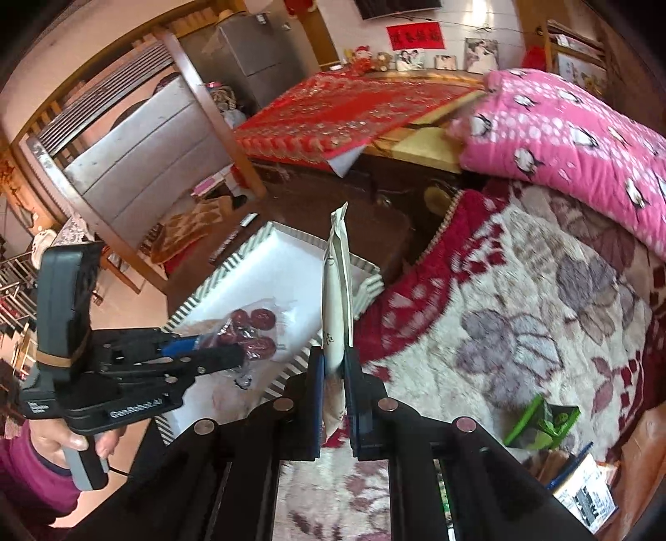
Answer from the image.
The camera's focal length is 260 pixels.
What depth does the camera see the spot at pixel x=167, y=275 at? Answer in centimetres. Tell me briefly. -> Roughly 83.9 centimeters.
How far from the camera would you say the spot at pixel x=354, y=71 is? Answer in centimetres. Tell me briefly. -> Roughly 157.4 centimeters.
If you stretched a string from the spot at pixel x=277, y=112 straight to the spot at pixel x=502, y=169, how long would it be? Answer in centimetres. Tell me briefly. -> Just about 131.9 centimeters.
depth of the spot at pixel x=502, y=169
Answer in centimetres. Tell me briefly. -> The camera is 30.0 centimeters from the spot at pixel x=502, y=169.
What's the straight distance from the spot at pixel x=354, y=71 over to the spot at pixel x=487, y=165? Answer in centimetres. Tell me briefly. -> Estimated: 204.8 centimeters.
